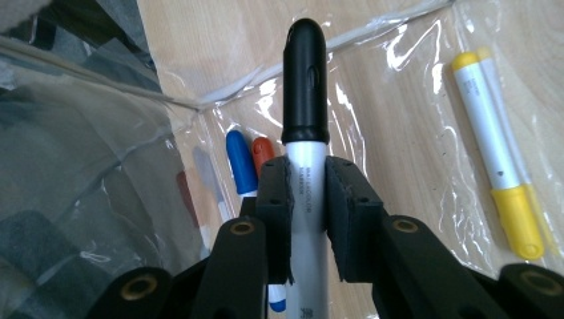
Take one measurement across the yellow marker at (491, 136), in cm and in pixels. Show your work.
Real span ~ 13.3 cm
Opposite edges: (463, 53), (532, 258)
Span in the image = sqrt((532 - 463)**2 + (258 - 53)**2) = 216 px
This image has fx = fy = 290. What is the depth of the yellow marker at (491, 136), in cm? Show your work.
Depth = focal length * real span / span in the image = 290 * 13.3 / 216 = 17.9 cm
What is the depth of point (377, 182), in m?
0.203
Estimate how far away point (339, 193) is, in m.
0.083
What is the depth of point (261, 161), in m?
0.205
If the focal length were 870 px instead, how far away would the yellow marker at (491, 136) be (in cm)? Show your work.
Depth = focal length * real span / span in the image = 870 * 13.3 / 216 = 53.6 cm
